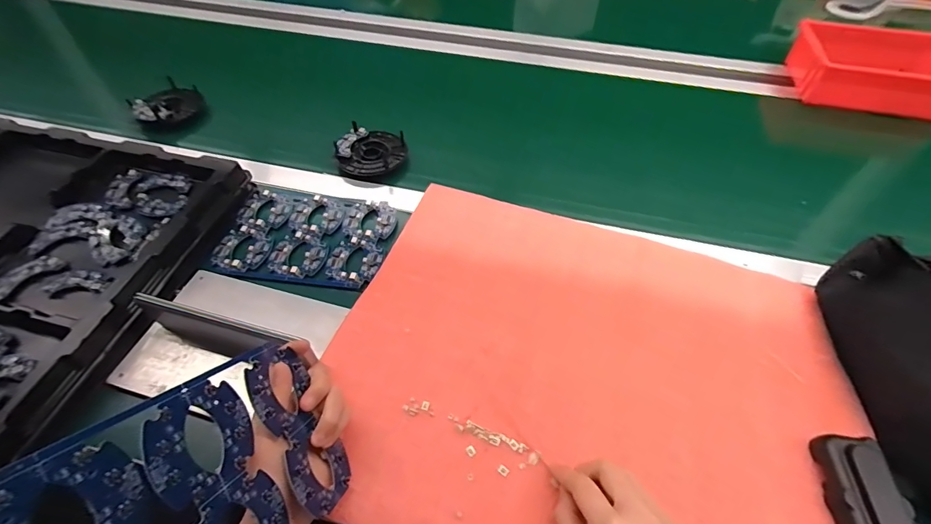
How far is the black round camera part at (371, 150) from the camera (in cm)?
61.5
